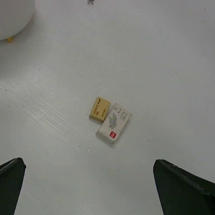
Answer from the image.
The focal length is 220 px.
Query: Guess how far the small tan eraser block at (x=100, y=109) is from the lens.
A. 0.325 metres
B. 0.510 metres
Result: A.
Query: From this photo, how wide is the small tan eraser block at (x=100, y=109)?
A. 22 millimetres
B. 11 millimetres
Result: A.
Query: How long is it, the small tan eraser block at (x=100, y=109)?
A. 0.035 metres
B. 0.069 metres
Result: A.
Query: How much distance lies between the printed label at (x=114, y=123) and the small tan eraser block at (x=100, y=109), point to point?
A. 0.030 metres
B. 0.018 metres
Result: A.
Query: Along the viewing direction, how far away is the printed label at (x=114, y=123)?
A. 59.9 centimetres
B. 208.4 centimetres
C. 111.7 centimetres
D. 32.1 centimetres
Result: D.
